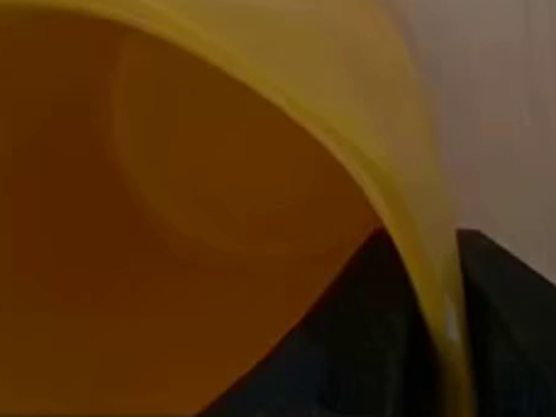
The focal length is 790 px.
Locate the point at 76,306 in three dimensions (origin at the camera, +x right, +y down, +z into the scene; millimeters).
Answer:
(-36, 17, 151)

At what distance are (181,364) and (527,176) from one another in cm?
8.2

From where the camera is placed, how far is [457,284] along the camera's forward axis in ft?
0.284

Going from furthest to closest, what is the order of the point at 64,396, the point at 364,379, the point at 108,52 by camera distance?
the point at 108,52
the point at 64,396
the point at 364,379

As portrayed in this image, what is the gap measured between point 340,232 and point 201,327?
3.3 centimetres

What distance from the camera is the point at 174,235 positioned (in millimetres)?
174

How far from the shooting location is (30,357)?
0.139 m

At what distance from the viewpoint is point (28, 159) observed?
0.149 metres

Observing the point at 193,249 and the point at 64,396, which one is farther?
the point at 193,249

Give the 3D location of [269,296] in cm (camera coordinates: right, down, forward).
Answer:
(-0.1, 1.7, 16.0)

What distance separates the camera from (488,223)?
0.569 ft

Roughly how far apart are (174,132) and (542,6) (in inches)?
3.24

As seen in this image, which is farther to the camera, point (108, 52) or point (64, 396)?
point (108, 52)

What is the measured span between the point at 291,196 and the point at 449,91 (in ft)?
0.137

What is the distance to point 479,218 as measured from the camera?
6.85 inches

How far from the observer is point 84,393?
13.8 centimetres

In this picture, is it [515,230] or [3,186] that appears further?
[515,230]

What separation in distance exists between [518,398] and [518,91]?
106mm

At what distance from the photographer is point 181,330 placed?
15.5 centimetres

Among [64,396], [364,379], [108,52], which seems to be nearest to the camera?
[364,379]

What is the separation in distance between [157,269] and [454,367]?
0.095 m

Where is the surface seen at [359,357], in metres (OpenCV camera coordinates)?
(0.007, 0.013, 0.070)

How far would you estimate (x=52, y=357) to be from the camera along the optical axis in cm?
14.1
